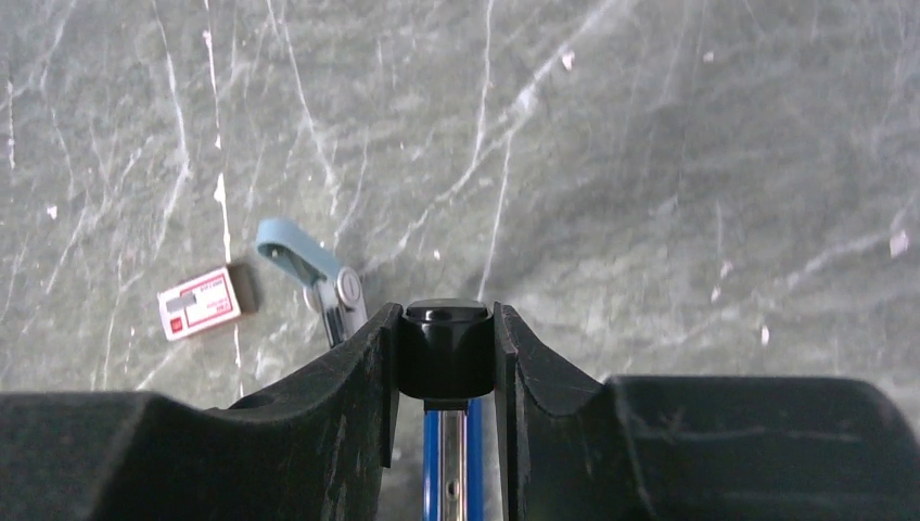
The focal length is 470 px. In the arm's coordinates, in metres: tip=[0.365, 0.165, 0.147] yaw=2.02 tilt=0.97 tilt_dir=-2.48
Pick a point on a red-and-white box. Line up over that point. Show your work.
Red-and-white box: pixel (208, 301)
Spot straight below the gripper: (450, 317)
Offset right in the image ≈ -0.222 m
Offset up in the image ≈ 0.000 m
Image right, in the arm's axes = (cos(yaw), sin(yaw)) = (cos(2.02), sin(2.02)) = (-0.434, 0.901)
Image up, in the arm's axes = (-sin(yaw), cos(yaw)) = (-0.901, -0.434)
Move = offset right × image right + offset up × image up = -0.222 × (-0.434, 0.901) + 0.000 × (-0.901, -0.434) = (0.096, -0.200) m
Target = tip + move = (0.365, 0.165) + (0.096, -0.200) = (0.461, -0.035) m
Length of the move = √(0.096² + (-0.200)²) = 0.222 m
Already lined up (within 0.02 m)? 0.222 ≥ 0.02, so no
